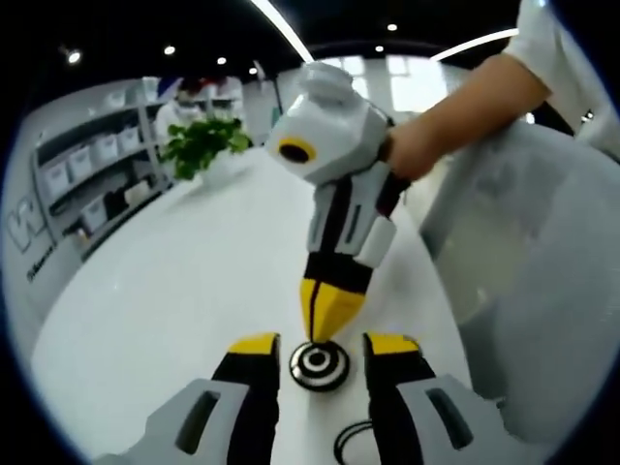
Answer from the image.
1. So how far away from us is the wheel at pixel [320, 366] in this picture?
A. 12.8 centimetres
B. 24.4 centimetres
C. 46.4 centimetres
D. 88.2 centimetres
A.
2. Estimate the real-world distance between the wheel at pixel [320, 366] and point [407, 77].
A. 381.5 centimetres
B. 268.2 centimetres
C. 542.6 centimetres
C.
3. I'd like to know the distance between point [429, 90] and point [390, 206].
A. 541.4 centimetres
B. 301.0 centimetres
A.
